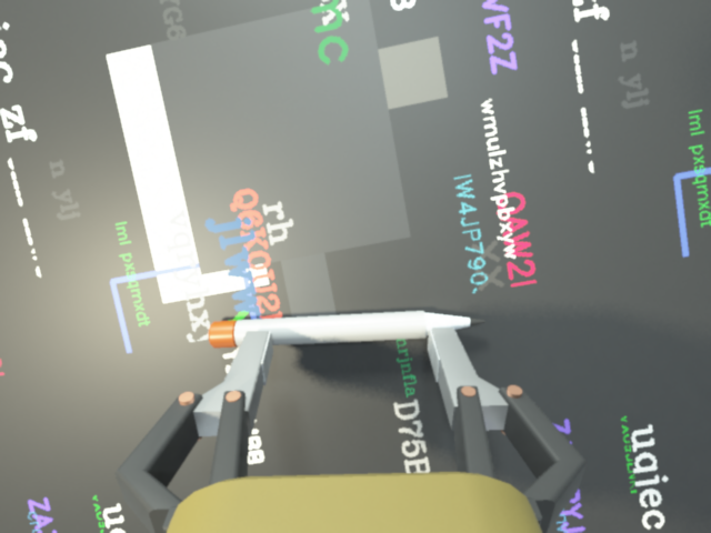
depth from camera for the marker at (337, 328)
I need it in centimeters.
About 18.5 centimeters from the camera.
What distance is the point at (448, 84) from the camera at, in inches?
7.2 inches or so.
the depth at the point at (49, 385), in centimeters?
The camera is 20.6 centimeters from the point at (49, 385).
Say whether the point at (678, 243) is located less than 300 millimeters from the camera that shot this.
yes
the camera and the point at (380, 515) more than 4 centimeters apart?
yes
